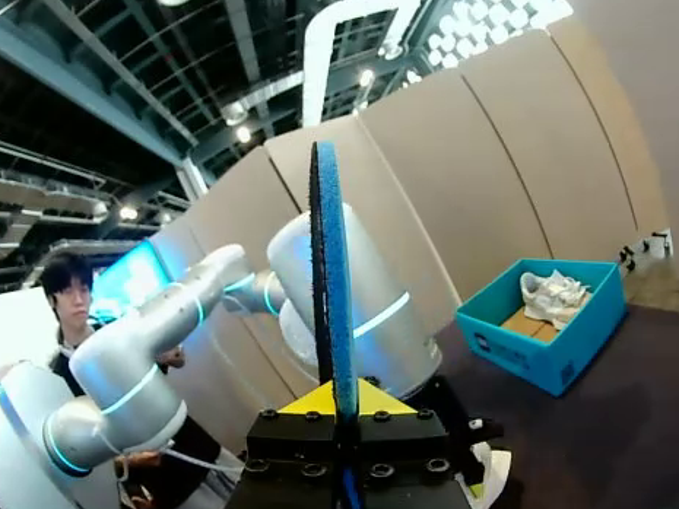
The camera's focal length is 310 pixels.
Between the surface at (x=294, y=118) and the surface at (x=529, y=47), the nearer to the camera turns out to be the surface at (x=529, y=47).
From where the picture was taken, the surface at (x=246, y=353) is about 1.99 m away.
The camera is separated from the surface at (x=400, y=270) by 1.89 m.
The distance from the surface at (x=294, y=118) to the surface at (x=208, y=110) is 2.02 m.
